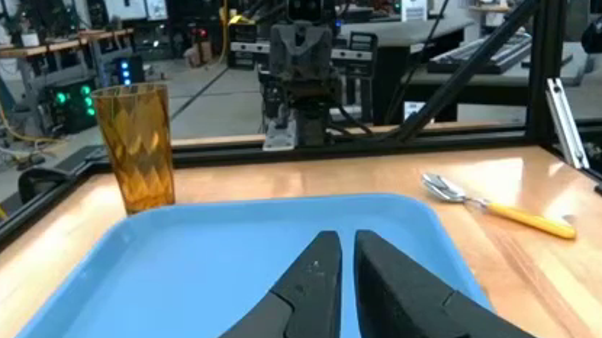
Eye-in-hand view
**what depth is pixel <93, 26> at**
That's 5632 mm.

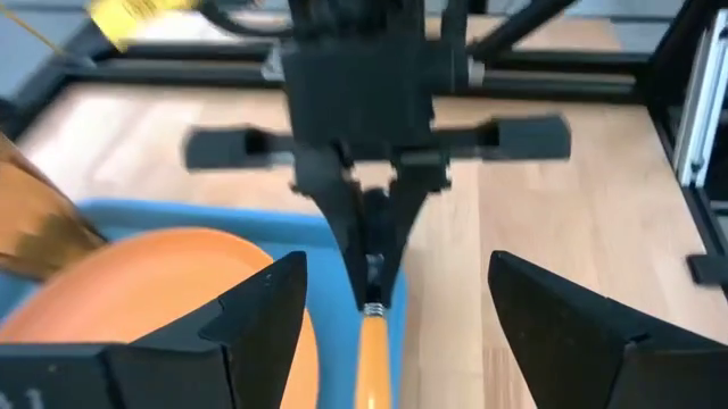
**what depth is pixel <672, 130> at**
That's 391 mm.

